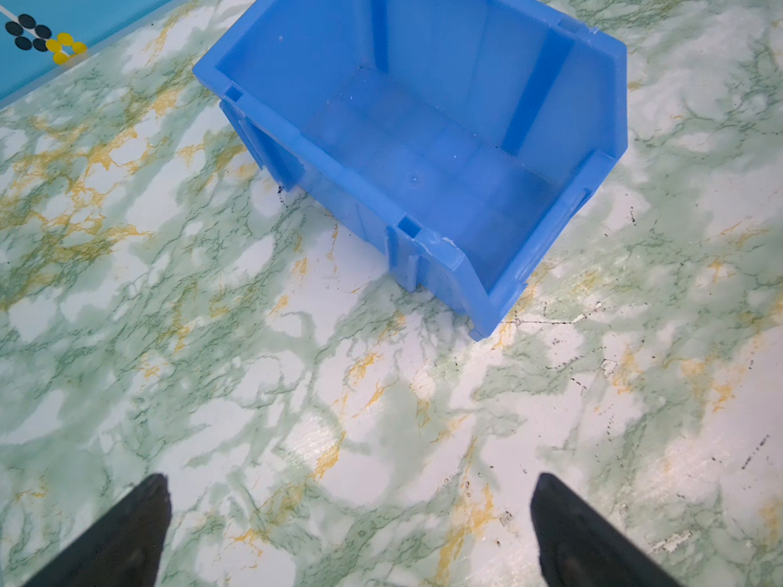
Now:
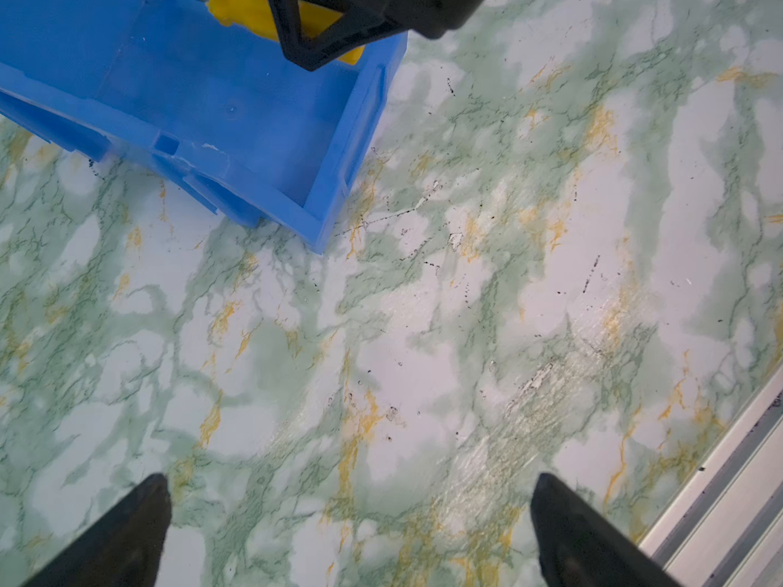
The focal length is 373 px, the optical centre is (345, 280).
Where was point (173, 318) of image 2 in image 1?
[316, 349]
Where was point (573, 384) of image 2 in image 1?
[713, 564]
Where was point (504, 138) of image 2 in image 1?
[680, 282]
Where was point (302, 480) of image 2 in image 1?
[401, 550]
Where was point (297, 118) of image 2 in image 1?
[475, 203]
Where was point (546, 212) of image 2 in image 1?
[714, 371]
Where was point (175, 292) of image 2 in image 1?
[324, 326]
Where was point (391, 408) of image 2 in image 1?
[506, 513]
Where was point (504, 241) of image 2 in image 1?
[661, 385]
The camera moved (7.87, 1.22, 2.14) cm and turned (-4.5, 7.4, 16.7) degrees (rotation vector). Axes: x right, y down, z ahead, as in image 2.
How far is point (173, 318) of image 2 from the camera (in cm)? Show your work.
Same point in image 1: (316, 349)
Lens distortion: small
Without the rotation = (316, 349) rotated by (4.5, -7.4, -16.7) degrees = (285, 333)
Disparity in x = 285 − 173 = 112 px
Pixels from centre = 285 − 345 = -60 px
Depth = (focal length × move right − pixels from centre × move ahead) ÷ disparity = (373 × 7.87 − (-60) × 2.14) ÷ 112 = (2935.51 − (-128.4)) ÷ 112 = 3063.91 ÷ 112 = 27.4 cm
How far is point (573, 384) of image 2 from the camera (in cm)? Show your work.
Same point in image 1: (713, 564)
Lens distortion: small, but non-square pixels can throw off triangulation
Depth ≈ 24.8 cm
